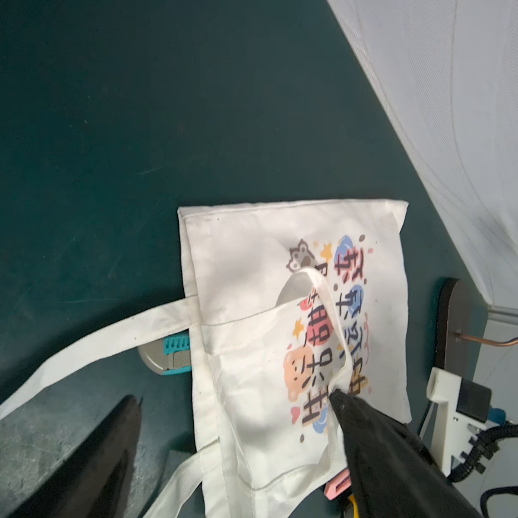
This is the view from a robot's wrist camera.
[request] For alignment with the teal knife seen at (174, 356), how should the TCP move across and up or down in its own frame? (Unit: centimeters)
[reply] Left by 6.3 cm / down by 10.7 cm.
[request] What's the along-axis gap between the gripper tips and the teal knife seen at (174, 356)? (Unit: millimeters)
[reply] Around 130 mm.
